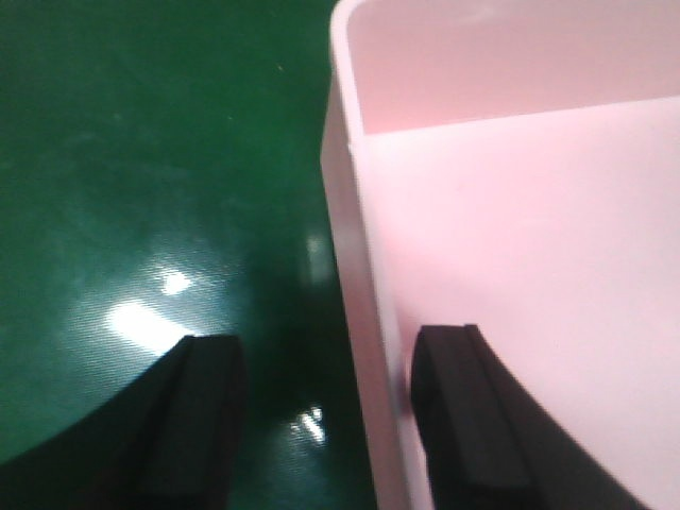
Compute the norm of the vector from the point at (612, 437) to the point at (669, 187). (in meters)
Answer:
0.117 meters
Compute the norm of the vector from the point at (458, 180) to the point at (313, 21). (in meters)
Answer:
0.104 meters
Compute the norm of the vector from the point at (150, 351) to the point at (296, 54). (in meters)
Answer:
0.151 meters
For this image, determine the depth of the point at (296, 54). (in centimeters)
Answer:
25.2 centimeters
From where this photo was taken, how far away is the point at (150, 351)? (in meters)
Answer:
0.222 meters
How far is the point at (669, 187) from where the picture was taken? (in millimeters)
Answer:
247 millimeters
